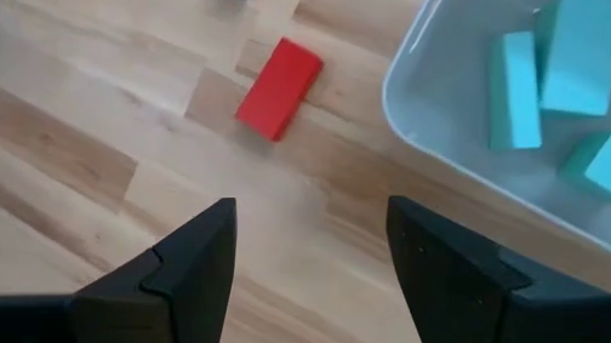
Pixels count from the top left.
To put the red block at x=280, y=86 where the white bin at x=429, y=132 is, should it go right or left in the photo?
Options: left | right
right
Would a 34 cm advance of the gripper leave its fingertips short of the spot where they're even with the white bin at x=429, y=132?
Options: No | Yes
No
